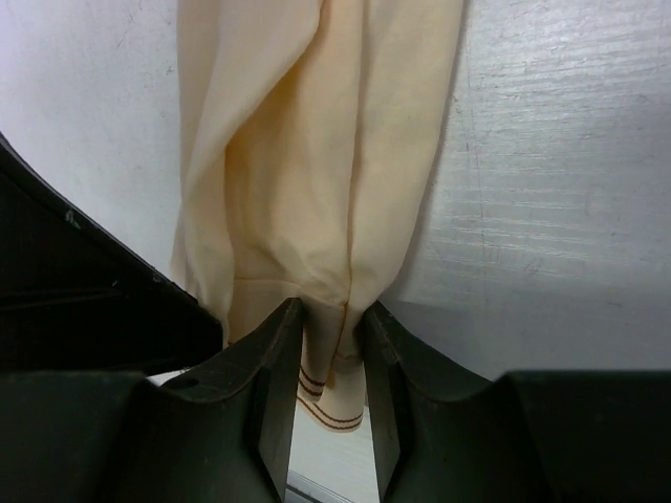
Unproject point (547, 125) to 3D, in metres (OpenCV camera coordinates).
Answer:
(0.055, -0.032, 0.105)

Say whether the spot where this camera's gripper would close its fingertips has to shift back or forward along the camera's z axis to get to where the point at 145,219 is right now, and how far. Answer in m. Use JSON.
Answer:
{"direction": "forward", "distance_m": 0.069}

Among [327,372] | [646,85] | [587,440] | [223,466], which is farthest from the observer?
[327,372]

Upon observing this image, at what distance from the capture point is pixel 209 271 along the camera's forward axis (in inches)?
5.41

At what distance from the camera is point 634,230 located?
0.100 m

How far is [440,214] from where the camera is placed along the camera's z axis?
0.415 ft

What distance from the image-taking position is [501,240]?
11.8cm

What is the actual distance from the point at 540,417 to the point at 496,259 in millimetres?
95

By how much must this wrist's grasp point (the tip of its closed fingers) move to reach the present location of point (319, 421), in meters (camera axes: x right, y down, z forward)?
(-0.002, 0.047, 0.008)

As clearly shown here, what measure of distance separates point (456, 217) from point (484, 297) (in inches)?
1.01

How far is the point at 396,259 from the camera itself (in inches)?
5.18

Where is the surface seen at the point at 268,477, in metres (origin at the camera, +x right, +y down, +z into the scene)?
(-0.012, 0.044, 0.079)

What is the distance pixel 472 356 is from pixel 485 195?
0.052m

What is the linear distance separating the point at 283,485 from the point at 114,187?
19.1cm

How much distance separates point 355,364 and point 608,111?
0.105 m

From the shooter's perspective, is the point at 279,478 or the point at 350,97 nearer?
the point at 279,478

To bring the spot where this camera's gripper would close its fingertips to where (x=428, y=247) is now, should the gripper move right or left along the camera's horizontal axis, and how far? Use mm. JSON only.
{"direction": "right", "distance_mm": 33}

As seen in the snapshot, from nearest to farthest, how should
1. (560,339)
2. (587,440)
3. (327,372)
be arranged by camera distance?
1. (587,440)
2. (560,339)
3. (327,372)

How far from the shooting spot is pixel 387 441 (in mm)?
83

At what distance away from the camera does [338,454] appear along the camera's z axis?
0.582 feet

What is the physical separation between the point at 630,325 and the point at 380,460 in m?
0.073

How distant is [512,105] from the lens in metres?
0.108

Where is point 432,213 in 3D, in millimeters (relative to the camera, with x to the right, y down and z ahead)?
(31, -11, 128)

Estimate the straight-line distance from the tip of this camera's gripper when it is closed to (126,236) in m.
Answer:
0.144

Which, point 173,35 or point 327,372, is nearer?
point 327,372

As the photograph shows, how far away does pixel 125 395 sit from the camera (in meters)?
0.033
